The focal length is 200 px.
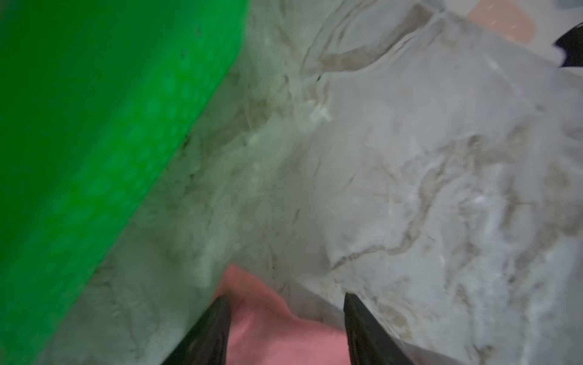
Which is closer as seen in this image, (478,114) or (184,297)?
(184,297)

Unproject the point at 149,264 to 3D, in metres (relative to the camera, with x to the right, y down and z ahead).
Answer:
(-0.069, 0.035, 0.102)

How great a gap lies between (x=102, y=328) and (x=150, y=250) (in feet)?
0.13

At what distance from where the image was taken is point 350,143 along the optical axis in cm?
12.1

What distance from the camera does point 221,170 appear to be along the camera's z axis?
10.9 centimetres

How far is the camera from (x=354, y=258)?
0.12 m

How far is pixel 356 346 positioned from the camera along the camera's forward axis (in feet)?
0.27

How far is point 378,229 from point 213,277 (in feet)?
0.31

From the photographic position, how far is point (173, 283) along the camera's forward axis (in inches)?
4.04

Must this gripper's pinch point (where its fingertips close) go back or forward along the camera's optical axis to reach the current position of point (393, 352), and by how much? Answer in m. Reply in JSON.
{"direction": "back", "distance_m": 0.032}

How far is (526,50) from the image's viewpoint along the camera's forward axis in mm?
145

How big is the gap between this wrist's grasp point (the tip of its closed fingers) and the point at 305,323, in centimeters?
2.4

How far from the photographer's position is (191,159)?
0.11 m

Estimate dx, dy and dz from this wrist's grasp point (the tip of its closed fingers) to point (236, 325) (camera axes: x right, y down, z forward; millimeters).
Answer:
(-26, 14, 11)

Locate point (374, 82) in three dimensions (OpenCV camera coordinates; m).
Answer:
(0.053, -0.061, 0.126)

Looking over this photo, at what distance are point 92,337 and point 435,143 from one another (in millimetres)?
210

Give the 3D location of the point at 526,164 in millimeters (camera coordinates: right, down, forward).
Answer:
(161, -16, 137)

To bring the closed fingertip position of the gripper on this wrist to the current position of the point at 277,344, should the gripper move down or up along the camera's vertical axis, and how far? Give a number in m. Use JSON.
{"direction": "down", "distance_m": 0.024}

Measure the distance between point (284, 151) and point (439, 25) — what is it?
5.25 inches

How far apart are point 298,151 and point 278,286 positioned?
7.0 cm

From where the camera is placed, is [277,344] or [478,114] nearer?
[277,344]

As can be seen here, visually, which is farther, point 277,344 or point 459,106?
point 459,106

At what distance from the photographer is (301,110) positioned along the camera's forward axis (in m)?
0.12

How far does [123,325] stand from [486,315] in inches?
8.04

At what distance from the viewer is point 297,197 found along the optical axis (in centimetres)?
11.4
